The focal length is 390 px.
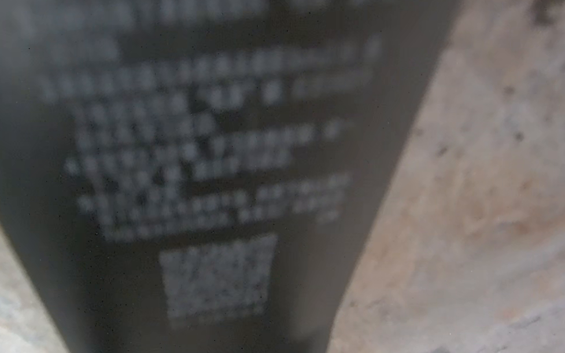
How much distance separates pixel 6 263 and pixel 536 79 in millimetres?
77

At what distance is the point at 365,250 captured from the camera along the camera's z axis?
0.243 ft

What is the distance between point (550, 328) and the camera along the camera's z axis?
12.2 cm

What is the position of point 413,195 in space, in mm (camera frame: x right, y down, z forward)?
(20, 3, 68)

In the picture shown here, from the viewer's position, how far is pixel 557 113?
65mm

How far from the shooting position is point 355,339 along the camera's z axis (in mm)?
97

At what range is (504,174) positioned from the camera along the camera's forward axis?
0.233 ft

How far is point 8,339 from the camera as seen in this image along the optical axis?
6.1 centimetres

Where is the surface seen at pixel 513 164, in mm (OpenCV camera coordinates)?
(34, -1, 70)

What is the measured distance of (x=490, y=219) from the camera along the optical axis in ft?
0.257

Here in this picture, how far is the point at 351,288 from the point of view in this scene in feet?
0.267

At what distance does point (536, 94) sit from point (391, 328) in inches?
2.27

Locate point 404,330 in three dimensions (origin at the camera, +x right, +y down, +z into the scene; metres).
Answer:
(0.028, 0.035, 0.100)

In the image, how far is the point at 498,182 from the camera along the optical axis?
72 mm
